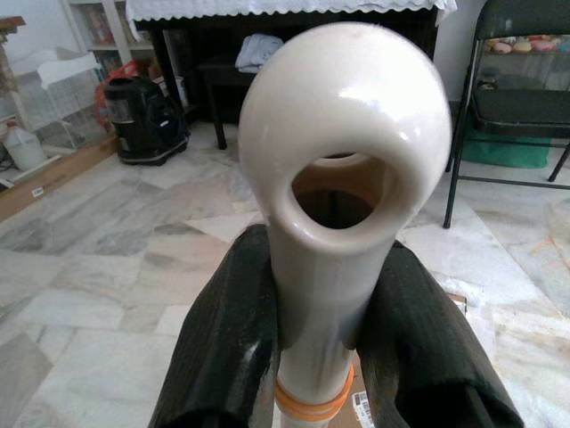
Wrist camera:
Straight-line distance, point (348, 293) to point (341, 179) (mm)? 21
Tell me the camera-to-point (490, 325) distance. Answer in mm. 955
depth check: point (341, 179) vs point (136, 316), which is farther point (136, 316)
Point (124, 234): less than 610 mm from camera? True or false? False.
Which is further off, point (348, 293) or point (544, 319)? point (544, 319)
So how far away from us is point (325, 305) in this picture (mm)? 66
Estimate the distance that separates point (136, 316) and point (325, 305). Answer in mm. 1113
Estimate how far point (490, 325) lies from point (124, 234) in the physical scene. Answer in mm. 1241
